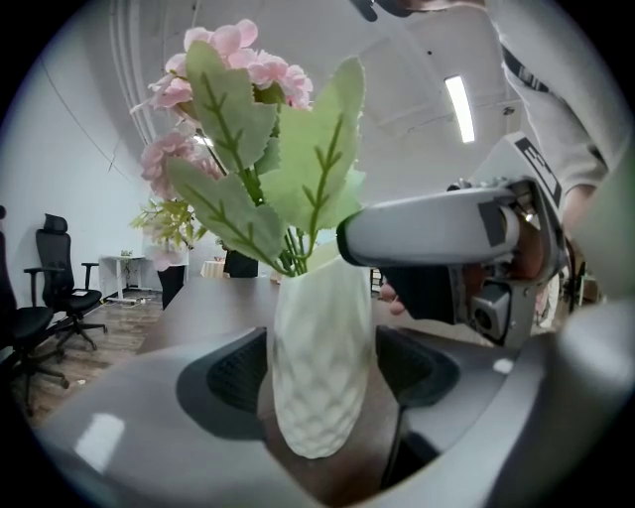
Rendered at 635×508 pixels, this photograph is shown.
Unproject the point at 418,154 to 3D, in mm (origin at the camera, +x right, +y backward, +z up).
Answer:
(2475, -2999, 2537)

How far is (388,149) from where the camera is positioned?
3100mm

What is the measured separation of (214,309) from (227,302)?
86 mm

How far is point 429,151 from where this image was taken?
2.780 m

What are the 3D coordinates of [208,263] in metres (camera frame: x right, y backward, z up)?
(-2.005, -2.307, -0.177)

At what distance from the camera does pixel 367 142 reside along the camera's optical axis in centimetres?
299.9

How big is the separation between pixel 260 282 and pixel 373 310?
0.717 m

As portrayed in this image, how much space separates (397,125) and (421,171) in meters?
1.330

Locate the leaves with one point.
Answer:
(318, 179)

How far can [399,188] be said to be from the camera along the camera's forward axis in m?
3.567

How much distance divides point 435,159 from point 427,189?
82.7 cm

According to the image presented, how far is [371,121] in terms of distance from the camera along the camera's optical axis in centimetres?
238.7

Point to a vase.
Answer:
(320, 398)

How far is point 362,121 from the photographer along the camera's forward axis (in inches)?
95.68

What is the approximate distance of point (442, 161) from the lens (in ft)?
8.691

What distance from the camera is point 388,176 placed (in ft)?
12.459
